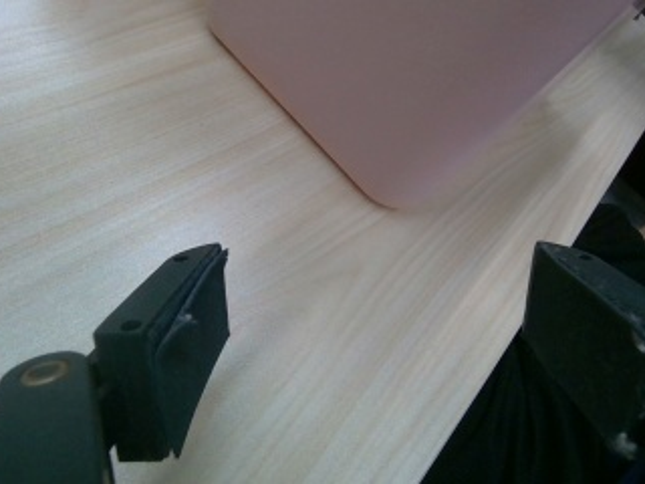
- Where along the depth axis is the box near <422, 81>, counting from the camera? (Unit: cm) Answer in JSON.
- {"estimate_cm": 16.5}
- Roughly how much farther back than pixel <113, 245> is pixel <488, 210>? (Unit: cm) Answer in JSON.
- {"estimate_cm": 7.9}
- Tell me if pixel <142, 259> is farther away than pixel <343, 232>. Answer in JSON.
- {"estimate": false}
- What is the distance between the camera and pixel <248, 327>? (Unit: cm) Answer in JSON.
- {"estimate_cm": 16.7}
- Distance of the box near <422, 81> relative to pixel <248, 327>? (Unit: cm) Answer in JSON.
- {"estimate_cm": 11.4}
